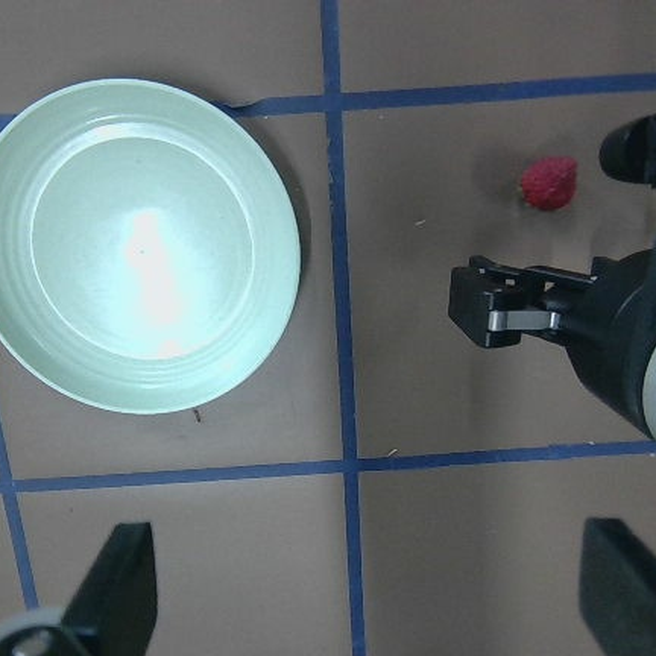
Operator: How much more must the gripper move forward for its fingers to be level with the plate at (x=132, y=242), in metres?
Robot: 0.290 metres
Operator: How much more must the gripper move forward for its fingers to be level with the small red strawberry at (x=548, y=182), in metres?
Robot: 0.277 metres
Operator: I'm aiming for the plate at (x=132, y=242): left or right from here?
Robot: Left
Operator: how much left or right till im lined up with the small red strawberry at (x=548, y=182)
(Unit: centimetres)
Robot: 11.7 centimetres to the right
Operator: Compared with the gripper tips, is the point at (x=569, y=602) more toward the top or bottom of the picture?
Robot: Bottom
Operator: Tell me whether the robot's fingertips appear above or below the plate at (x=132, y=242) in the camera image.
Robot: Below
